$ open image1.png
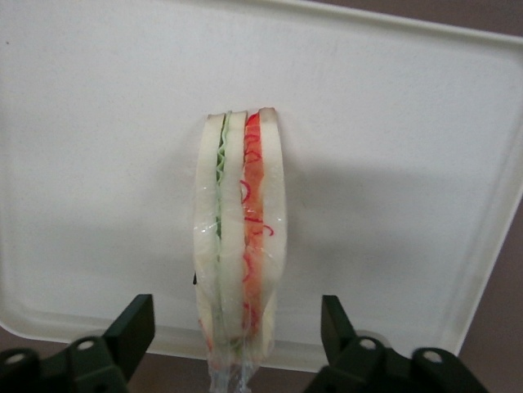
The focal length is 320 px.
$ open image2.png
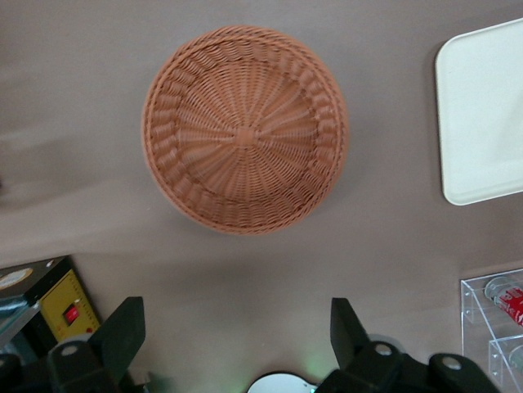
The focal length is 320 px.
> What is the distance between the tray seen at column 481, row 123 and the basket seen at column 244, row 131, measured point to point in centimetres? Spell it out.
thirty-seven centimetres
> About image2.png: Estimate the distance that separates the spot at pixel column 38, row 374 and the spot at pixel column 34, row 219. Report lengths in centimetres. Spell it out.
fifty-six centimetres
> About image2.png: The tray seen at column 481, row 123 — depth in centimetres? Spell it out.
fifty centimetres
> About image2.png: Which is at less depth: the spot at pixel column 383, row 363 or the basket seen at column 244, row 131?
the spot at pixel column 383, row 363
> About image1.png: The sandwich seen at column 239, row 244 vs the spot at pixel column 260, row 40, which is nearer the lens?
the sandwich seen at column 239, row 244
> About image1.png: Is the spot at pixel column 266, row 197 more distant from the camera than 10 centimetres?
yes
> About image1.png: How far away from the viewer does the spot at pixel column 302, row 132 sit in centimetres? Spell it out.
twenty-two centimetres
